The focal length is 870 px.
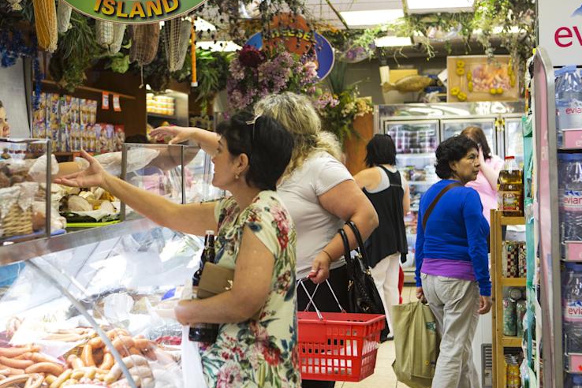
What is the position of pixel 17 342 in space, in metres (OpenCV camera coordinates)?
(-0.97, 0.53, 3.03)

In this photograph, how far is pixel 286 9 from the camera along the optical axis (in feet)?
29.1

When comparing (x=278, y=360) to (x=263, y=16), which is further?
(x=263, y=16)

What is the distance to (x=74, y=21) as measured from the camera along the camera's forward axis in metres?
6.65

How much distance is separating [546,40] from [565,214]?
2.47 feet

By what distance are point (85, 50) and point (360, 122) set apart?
6779 mm

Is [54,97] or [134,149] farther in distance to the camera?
[54,97]

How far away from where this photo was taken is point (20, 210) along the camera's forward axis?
8.46ft

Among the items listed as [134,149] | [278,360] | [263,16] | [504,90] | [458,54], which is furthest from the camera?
[458,54]

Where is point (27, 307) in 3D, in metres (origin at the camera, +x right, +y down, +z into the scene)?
(-0.94, 0.41, 3.04)

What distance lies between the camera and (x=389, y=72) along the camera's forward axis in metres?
13.3

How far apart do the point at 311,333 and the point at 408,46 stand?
10.4 metres

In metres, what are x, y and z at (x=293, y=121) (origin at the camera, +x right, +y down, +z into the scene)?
(0.01, -0.35, 4.25)

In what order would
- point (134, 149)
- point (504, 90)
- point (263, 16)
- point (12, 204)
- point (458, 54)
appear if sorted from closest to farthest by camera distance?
point (12, 204) < point (134, 149) < point (263, 16) < point (504, 90) < point (458, 54)

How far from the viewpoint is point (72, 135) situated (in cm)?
803

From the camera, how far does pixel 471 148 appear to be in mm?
5715

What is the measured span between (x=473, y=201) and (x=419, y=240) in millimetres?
515

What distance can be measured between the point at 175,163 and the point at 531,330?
1.88 metres

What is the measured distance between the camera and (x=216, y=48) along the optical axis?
12415 millimetres

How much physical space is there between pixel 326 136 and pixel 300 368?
141 cm

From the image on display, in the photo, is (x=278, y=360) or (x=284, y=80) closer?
(x=278, y=360)

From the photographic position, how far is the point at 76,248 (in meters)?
3.35

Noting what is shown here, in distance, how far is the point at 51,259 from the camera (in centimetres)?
316
